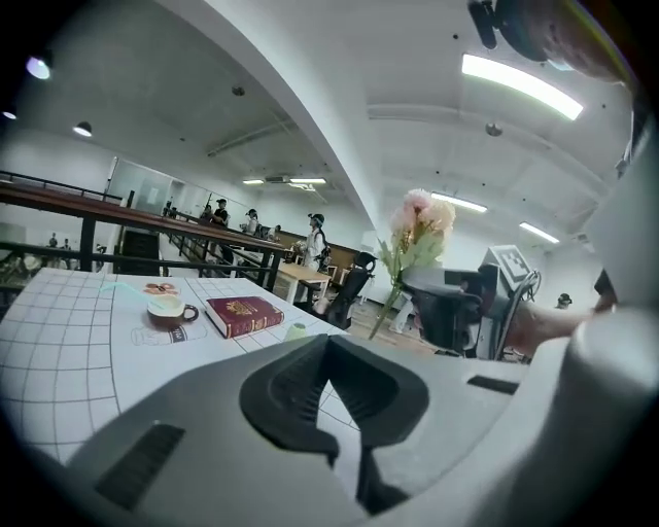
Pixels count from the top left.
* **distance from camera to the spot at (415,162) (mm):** 2672
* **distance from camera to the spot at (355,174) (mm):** 2164
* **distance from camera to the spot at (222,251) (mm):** 2143
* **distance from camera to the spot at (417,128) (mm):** 1842
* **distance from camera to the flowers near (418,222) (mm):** 222
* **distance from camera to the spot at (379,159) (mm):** 2870
